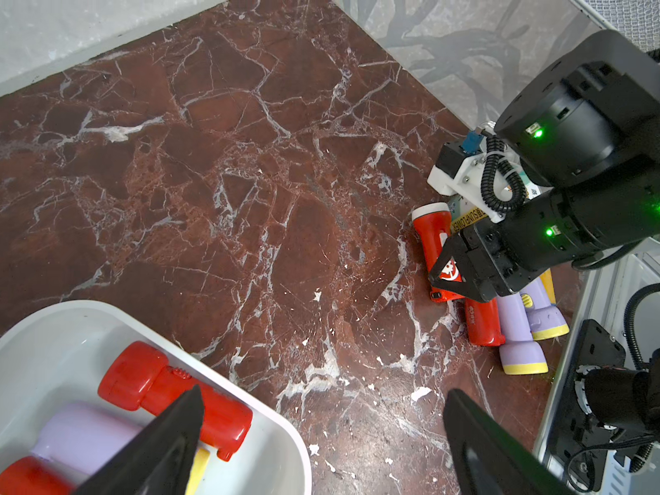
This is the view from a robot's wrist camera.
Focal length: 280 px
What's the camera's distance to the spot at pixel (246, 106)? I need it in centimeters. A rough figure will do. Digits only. 38
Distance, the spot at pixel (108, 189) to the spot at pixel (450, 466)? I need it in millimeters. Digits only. 469
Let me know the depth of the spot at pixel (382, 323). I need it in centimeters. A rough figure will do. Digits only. 34
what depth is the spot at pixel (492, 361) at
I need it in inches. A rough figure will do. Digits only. 14
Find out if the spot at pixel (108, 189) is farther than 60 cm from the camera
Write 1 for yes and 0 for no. 0
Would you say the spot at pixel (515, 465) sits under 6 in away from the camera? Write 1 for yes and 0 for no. 1
